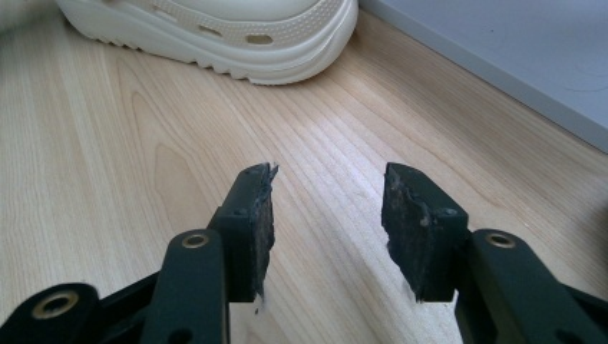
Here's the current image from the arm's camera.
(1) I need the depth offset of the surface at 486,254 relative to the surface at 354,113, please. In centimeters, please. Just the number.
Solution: -12.4
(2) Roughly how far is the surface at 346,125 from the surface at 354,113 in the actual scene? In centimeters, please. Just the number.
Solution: 1.0
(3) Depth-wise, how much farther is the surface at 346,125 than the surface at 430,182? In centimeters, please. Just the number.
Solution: 9.8
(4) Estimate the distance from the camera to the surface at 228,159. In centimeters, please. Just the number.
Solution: 18.4
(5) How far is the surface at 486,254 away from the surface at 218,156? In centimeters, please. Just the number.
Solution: 15.4
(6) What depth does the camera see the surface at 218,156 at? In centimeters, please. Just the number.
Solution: 18.7
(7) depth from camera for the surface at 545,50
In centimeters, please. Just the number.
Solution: 17.6
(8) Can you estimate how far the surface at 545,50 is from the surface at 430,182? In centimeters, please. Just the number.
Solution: 15.5
